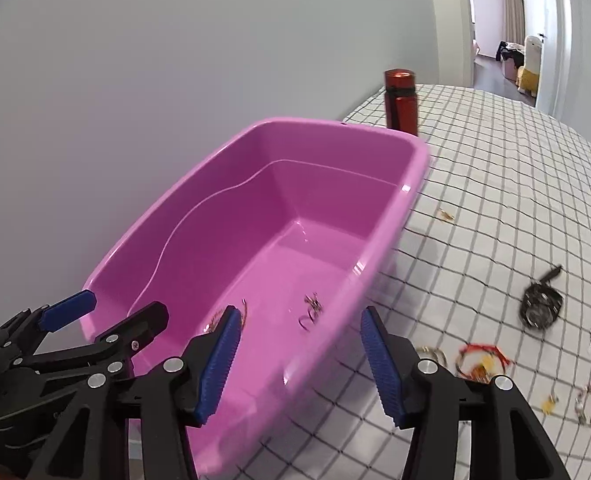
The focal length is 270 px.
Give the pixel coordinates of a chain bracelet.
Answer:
[589, 404]

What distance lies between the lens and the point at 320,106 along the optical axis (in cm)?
61.9

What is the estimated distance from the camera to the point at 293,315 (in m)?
0.358

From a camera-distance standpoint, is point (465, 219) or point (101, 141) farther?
point (465, 219)

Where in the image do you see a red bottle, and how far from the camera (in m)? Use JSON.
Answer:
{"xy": [400, 99], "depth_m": 0.447}

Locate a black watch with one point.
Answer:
(540,301)

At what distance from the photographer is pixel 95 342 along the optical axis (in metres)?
0.098

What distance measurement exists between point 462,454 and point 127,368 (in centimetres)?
33.4

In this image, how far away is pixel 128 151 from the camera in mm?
312

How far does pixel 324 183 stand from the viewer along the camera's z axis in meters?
0.379

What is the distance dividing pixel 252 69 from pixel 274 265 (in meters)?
0.362

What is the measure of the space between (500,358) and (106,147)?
1.910 ft

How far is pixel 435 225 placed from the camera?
1.320ft

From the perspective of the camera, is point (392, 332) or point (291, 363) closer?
point (291, 363)

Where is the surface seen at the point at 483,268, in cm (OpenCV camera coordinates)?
(27.9, 3.9, 33.0)

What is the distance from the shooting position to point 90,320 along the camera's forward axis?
201mm

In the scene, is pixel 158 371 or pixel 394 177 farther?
pixel 394 177

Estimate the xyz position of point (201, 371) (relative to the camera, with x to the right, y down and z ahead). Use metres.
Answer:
(-0.031, 0.042, 0.076)

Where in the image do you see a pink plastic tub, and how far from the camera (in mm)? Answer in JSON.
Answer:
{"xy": [176, 198], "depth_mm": 301}

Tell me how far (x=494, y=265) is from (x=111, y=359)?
449 millimetres

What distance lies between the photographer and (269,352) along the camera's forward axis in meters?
0.330

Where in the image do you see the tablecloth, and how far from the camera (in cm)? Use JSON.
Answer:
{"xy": [497, 198], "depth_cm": 40.3}
